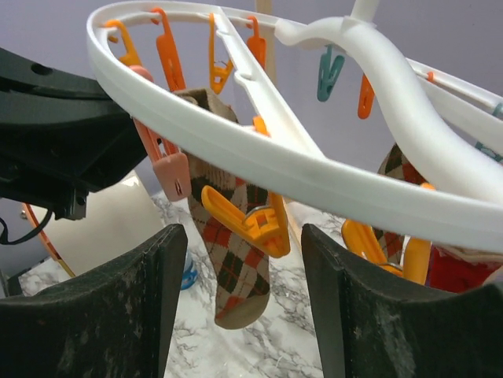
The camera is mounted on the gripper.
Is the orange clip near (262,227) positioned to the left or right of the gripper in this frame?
right
